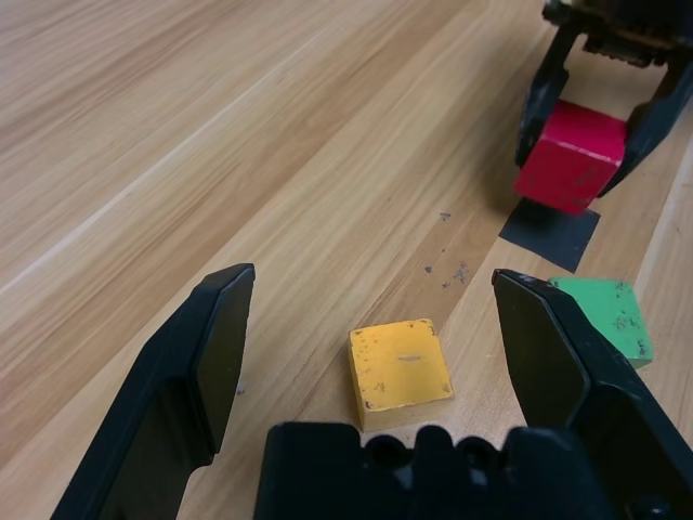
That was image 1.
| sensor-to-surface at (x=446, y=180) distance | 11 inches. |
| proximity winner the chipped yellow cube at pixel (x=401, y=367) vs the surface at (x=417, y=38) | The chipped yellow cube at pixel (x=401, y=367). |
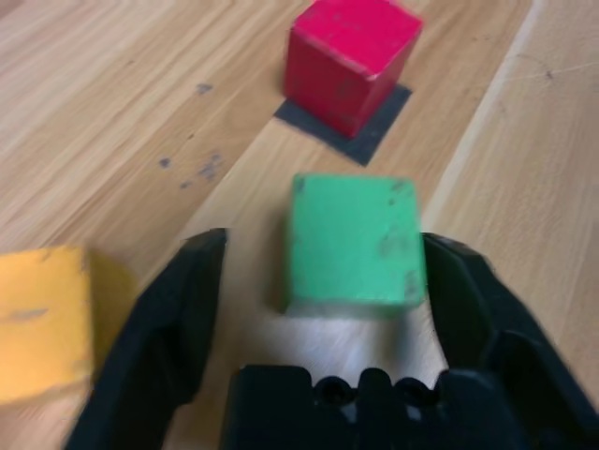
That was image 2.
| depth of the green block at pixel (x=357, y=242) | 4 inches. |
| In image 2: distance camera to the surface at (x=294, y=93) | 6 inches. |
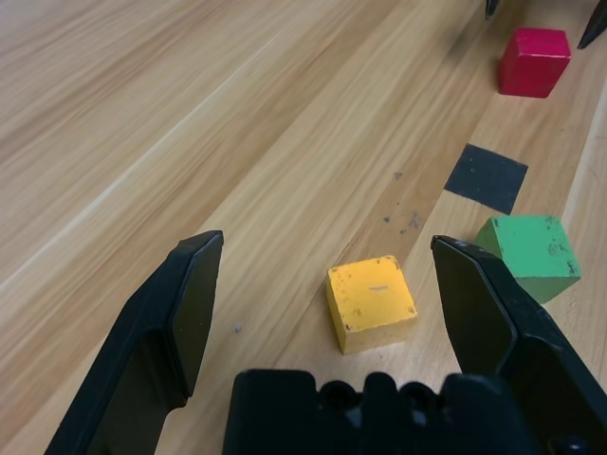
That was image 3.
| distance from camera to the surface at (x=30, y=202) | 11 inches. |
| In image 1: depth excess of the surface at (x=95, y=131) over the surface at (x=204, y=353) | 9 inches. |
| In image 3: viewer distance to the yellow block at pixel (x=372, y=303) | 7 inches. |
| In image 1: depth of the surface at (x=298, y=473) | 2 inches. |
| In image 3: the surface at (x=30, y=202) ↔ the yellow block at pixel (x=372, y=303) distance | 10 inches. |
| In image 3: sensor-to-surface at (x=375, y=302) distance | 7 inches. |
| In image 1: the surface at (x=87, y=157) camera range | 12 inches. |
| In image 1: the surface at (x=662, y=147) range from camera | 12 inches. |
